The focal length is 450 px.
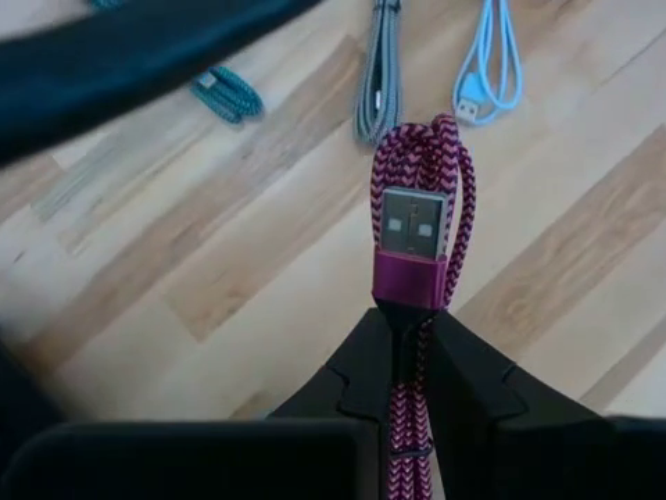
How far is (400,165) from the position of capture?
101 mm

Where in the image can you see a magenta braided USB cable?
(414,228)

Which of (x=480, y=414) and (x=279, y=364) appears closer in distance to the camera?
(x=480, y=414)

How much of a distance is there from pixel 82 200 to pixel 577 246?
0.992ft

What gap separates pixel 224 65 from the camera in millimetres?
277

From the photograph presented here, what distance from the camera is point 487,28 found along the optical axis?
10.62 inches

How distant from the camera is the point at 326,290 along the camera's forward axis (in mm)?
272

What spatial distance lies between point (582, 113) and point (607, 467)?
29.2 centimetres

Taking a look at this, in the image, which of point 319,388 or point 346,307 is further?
point 346,307

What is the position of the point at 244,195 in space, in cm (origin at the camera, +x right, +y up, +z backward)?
(-5.2, 3.3, -27.5)

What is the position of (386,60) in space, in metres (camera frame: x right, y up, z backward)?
(0.032, 0.112, -0.265)

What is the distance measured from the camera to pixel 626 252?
0.269m

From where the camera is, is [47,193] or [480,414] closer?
[480,414]

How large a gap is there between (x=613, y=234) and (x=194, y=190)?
260 millimetres

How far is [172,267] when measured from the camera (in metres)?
0.275

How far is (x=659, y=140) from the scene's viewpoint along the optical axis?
27.1cm

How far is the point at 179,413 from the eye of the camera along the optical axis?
272 millimetres

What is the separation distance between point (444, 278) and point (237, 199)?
7.75 inches
